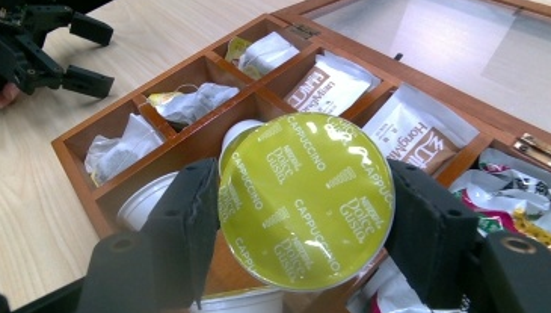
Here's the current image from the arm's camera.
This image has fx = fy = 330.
How far off is the yellow-green cappuccino capsule at x=307, y=201 from whoever took this picture?
Roughly 3.4 inches.
Need to know the nearer one: the spot at x=209, y=37 or the spot at x=337, y=215.
The spot at x=337, y=215.
How far is the spot at x=267, y=6 from me, looking through this camera?
Roughly 15.2 inches.
In terms of distance from the camera, by what margin does the spot at x=415, y=67 exceed the spot at x=319, y=306?
Roughly 5.9 inches.
